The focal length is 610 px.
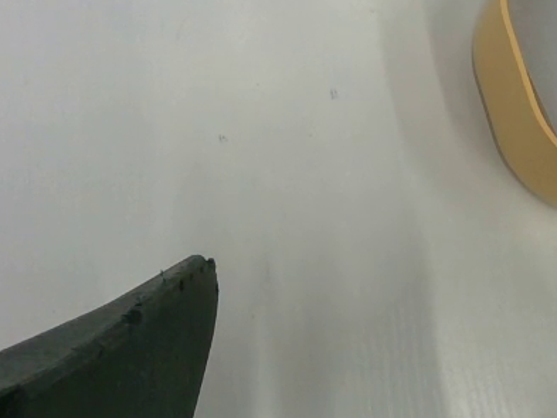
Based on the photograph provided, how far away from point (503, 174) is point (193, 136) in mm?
113

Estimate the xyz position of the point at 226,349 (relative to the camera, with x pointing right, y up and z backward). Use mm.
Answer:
(-16, -45, -205)

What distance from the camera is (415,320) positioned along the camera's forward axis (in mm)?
205

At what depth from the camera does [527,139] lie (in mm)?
192

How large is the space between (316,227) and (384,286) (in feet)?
0.102

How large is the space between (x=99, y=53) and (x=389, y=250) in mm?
124

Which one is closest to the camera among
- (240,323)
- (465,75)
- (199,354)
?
(199,354)

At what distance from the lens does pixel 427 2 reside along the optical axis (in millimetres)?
235

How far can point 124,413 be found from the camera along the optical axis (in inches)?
4.08

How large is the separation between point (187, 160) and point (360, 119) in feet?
0.206

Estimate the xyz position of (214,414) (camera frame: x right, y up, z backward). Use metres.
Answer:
(-0.019, -0.064, -0.200)

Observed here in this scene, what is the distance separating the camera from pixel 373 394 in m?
0.200

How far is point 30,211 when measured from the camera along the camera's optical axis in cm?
21.7

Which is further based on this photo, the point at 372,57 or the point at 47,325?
the point at 372,57

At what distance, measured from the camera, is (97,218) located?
21.6 centimetres

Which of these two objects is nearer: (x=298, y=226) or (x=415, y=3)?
(x=298, y=226)

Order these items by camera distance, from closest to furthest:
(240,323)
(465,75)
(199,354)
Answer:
(199,354) < (240,323) < (465,75)

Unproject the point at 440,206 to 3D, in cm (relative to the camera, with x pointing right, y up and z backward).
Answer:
(5.8, 0.1, -21.5)

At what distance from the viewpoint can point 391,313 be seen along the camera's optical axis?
20.6 cm

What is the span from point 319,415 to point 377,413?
19 mm

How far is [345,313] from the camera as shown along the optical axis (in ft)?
0.677

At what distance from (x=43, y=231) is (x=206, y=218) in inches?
2.02

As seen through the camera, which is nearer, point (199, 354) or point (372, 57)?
point (199, 354)
